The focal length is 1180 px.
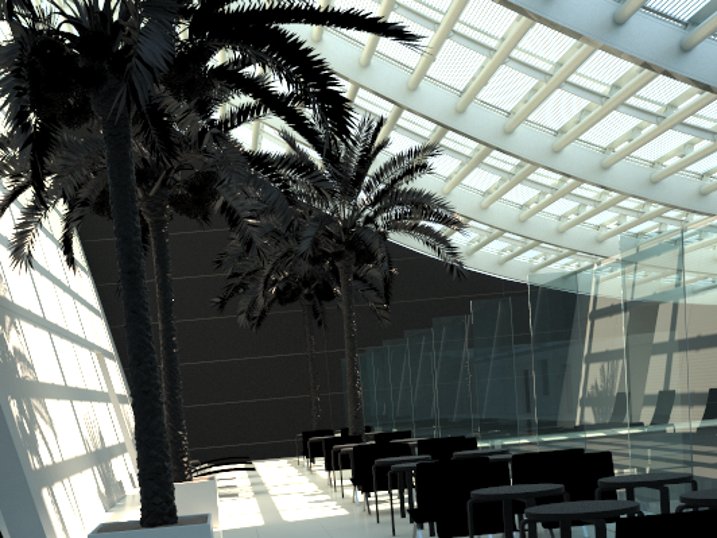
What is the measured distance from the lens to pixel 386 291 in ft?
82.7

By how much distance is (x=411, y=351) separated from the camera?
21040 mm

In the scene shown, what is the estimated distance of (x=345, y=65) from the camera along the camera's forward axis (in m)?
22.7

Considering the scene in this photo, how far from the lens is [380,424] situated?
26.5 meters

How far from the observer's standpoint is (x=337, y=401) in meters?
34.7

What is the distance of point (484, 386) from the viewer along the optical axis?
50.4ft

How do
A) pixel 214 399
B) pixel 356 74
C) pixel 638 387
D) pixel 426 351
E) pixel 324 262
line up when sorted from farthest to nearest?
pixel 214 399 > pixel 324 262 > pixel 356 74 > pixel 426 351 > pixel 638 387

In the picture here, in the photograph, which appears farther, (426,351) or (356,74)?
(356,74)

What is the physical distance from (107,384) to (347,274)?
28.3ft

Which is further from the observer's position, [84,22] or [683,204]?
[683,204]

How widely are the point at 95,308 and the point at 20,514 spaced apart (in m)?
18.5

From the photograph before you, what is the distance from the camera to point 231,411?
112 feet

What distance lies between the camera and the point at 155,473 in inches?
384

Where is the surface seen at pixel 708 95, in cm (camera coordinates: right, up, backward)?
(495, 235, -1826)

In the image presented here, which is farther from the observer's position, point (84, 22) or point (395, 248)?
point (395, 248)

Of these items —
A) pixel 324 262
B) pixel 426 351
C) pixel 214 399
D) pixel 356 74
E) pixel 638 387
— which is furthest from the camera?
pixel 214 399

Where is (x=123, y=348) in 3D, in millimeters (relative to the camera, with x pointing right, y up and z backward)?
(-6793, -2211, -34136)

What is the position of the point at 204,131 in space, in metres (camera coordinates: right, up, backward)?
(-1.57, 1.35, -12.49)

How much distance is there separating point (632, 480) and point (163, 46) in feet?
14.8

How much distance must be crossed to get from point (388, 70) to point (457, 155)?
12.4 ft

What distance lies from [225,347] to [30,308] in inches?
620

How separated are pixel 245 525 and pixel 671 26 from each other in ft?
28.2

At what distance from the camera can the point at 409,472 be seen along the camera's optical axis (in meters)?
14.0
